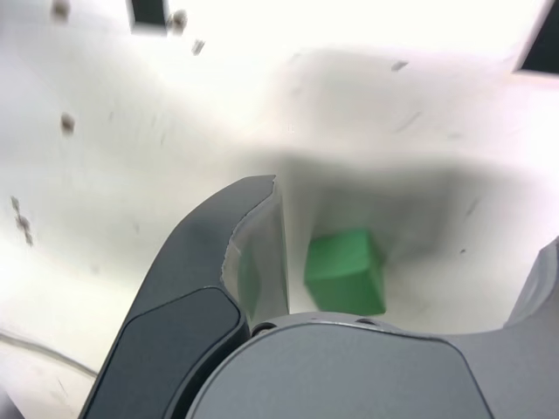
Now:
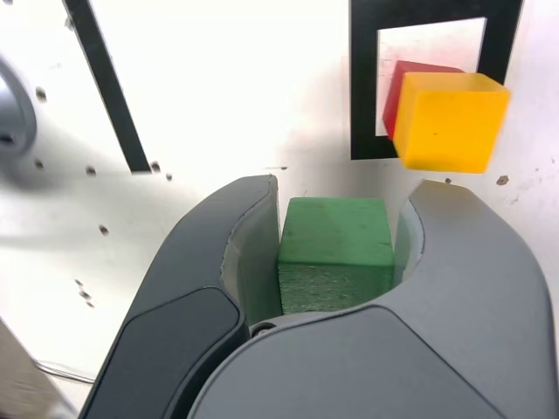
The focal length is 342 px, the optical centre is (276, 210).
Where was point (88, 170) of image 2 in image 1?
[56, 9]
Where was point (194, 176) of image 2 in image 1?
[238, 54]
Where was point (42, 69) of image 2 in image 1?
out of view
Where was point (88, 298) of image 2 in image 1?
[27, 226]
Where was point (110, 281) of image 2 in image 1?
[66, 210]
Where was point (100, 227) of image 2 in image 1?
[64, 118]
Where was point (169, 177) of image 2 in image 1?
[197, 47]
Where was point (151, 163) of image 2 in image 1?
[172, 16]
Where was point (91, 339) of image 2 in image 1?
[26, 286]
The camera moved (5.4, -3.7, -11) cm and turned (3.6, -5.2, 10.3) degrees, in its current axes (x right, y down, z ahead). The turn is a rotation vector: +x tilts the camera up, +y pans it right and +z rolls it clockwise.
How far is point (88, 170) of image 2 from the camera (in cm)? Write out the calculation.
Match in image 1: (56, 9)
Lens distortion: small
Corrected for the turn = (56, 9) rotated by (-3.6, 5.2, -10.3) degrees = (76, 82)
Parallax in y = 82 - 170 = -88 px
Pixels from centre = 82 - 210 = -128 px
Depth = (focal length * move down - pixels from centre * move ahead) / parallax = (342 * (-3.7) - (-128) * (-11)) / (-88) = (-1265.4 - 1408) / (-88) = -2673.4 / (-88) = 30.4 cm
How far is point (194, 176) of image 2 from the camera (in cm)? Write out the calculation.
Match in image 1: (238, 54)
Lens distortion: small
Corrected for the turn = (238, 54) rotated by (-3.6, 5.2, -10.3) degrees = (245, 87)
Parallax in y = 87 - 176 = -89 px
Pixels from centre = 87 - 210 = -123 px
Depth = (focal length * move down - pixels from centre * move ahead) / parallax = (342 * (-3.7) - (-123) * (-11)) / (-89) = (-1265.4 - 1353) / (-89) = -2618.4 / (-89) = 29.4 cm
